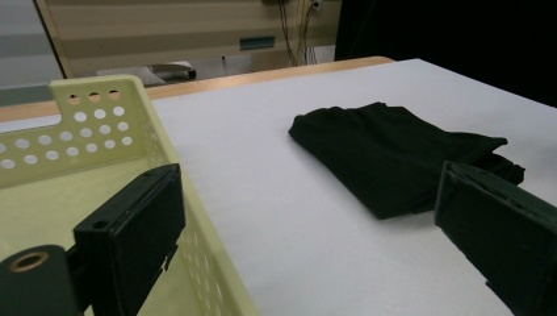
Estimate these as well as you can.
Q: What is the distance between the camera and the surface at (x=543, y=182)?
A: 301 millimetres
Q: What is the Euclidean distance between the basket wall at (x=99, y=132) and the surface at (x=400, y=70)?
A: 538 millimetres
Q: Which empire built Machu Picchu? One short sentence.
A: The Inca Empire built Machu Picchu.
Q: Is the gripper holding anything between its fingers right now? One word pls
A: No
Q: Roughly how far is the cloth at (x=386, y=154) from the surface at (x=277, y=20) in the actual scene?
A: 1405 millimetres
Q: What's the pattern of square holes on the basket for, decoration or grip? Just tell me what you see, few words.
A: The holes are round, not square.
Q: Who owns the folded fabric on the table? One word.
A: Unknown
